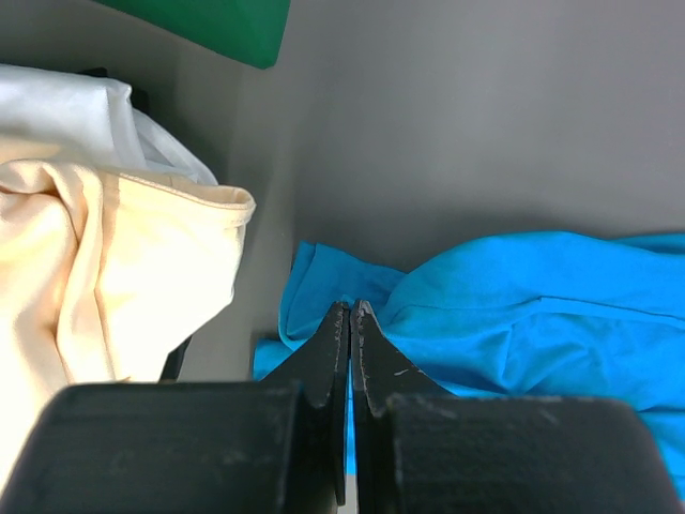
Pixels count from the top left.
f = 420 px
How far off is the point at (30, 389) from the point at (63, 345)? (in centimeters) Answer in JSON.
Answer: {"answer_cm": 2.1}
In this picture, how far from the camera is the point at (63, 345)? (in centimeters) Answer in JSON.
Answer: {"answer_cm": 18.7}
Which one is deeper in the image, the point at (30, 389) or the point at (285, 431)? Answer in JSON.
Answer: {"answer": "point at (30, 389)"}
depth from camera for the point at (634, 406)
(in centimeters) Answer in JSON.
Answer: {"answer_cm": 29.5}
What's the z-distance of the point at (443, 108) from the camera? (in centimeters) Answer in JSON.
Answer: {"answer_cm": 26.9}
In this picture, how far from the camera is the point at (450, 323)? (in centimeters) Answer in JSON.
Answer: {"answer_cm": 26.7}
